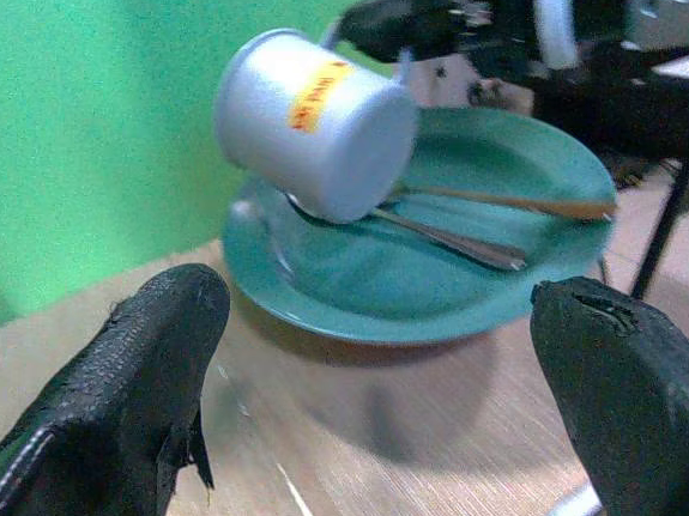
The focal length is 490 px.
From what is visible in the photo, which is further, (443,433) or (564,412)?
(443,433)

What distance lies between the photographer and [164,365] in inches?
2.80

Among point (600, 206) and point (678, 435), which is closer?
point (678, 435)

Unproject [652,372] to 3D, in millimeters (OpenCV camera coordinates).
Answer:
(42, 16, 67)

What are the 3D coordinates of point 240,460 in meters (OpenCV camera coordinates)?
(-0.053, 0.103, 0.249)

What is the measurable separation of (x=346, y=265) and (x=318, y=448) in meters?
0.104

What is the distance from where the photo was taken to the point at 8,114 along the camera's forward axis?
1.029 ft

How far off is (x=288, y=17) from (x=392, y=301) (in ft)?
0.787

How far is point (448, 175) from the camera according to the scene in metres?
0.324

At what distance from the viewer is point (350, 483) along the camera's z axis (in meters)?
0.233

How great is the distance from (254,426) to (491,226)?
0.175m

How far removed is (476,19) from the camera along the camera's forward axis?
23.4cm

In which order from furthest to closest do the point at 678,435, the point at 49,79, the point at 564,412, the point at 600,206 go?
1. the point at 49,79
2. the point at 600,206
3. the point at 564,412
4. the point at 678,435

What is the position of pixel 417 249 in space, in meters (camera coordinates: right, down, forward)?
(0.043, -0.005, 0.289)

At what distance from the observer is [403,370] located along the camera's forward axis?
28.1 cm

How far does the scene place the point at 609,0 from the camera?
0.188m

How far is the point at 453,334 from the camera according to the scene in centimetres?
21.1

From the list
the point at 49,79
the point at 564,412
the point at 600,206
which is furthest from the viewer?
the point at 49,79

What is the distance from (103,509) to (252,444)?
0.677ft

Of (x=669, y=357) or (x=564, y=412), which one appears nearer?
(x=669, y=357)

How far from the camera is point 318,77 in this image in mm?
225

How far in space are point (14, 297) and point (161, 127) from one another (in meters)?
0.171

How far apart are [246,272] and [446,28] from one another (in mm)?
163
